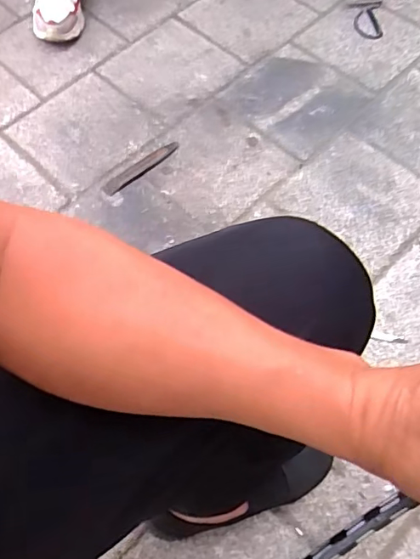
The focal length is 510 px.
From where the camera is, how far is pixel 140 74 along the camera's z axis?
41.76 inches

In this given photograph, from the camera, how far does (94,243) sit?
11.15 inches

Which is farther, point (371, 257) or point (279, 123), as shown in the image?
point (279, 123)

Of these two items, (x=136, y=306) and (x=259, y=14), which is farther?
(x=259, y=14)

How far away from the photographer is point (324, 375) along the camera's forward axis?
10.47 inches

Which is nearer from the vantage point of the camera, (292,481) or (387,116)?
(292,481)

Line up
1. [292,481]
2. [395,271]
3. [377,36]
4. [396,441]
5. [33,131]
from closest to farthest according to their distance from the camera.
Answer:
[396,441], [292,481], [395,271], [33,131], [377,36]

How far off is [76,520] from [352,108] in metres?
0.94

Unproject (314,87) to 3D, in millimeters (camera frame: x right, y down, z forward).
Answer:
(218, -401, 1046)

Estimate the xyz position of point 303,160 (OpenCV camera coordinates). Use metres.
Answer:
(0.182, -0.232, 0.975)

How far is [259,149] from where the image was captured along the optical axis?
3.222ft

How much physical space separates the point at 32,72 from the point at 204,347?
1.00 m

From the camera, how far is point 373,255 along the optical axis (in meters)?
0.88

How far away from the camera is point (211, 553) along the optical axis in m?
0.70

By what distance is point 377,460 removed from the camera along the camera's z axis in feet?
0.83

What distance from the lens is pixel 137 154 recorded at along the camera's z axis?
3.185 feet

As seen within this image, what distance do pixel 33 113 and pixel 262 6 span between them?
580 millimetres

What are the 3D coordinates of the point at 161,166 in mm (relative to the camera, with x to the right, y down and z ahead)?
(-92, -218, 959)

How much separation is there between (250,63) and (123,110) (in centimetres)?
29.8

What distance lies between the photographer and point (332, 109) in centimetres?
103.2

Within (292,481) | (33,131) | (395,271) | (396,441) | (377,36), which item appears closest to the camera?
(396,441)

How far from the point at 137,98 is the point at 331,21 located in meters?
0.49

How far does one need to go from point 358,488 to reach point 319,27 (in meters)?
0.95
